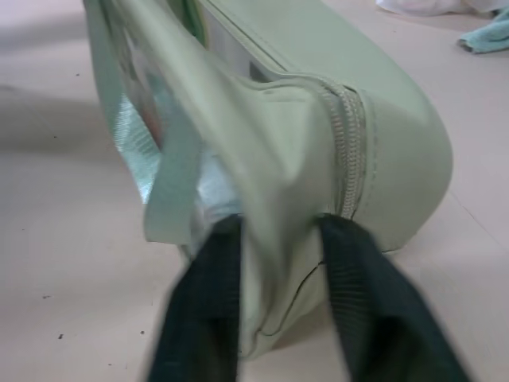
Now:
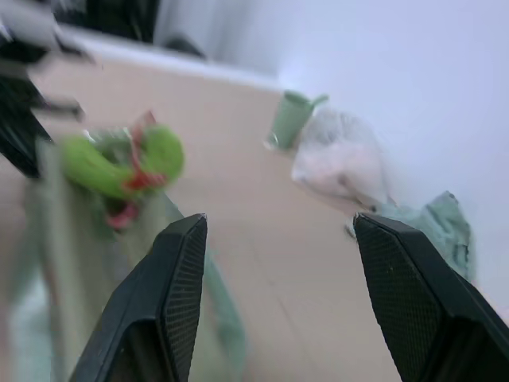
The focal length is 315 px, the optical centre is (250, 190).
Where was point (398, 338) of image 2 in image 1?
on the gripper
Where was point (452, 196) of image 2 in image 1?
out of view
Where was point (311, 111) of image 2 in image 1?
out of view
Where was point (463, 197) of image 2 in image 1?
out of view
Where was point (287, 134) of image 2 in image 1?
out of view
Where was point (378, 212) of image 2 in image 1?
[504, 15]
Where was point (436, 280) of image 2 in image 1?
on the gripper
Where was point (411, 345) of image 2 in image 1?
on the gripper
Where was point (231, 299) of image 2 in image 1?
hidden
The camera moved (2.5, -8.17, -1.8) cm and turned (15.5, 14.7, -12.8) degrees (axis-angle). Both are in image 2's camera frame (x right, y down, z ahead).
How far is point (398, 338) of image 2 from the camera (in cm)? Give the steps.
Match in image 1: it moves with the camera, so can't triangulate
Depth ≈ 7.4 cm
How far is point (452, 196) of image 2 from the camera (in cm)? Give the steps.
Match in image 1: out of view, so can't triangulate
Depth ≈ 57.2 cm
